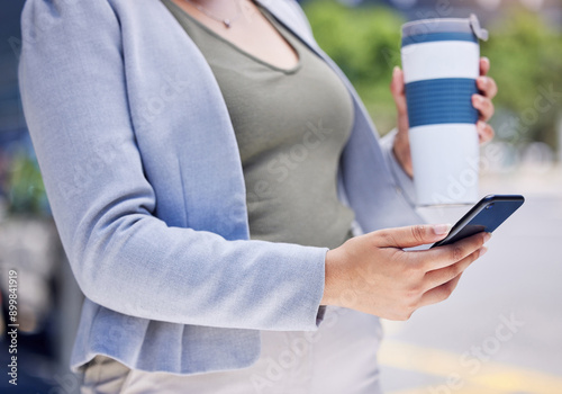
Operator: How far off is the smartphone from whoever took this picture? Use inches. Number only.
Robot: 32.3
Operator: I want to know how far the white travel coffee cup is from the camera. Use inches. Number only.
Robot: 40.1
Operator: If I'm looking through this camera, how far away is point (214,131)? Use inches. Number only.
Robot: 35.5
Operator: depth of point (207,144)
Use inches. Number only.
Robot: 35.4
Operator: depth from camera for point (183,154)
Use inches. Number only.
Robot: 35.2
